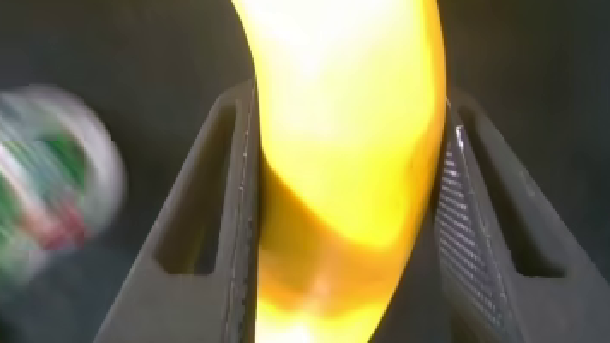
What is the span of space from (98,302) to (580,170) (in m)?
0.202

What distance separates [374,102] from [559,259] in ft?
0.127

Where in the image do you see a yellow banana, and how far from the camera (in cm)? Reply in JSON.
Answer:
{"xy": [329, 16], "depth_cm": 9.4}

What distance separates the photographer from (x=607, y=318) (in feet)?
0.251

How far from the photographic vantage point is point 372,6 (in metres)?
0.093

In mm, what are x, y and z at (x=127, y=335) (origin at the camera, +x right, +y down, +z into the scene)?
(-23, 21, 74)

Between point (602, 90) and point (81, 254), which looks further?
point (81, 254)

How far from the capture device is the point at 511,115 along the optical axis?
7.85 inches

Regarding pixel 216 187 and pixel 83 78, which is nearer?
pixel 216 187

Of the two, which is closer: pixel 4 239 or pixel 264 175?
pixel 264 175

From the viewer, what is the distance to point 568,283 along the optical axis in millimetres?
81

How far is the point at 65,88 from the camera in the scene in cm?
22.4

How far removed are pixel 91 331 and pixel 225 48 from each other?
0.454 ft

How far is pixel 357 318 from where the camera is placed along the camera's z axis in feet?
0.390

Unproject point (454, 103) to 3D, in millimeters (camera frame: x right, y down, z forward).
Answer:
(30, -14, 111)

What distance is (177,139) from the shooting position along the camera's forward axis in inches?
8.72

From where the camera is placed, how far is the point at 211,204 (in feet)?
0.316

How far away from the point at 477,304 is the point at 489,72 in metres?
0.127
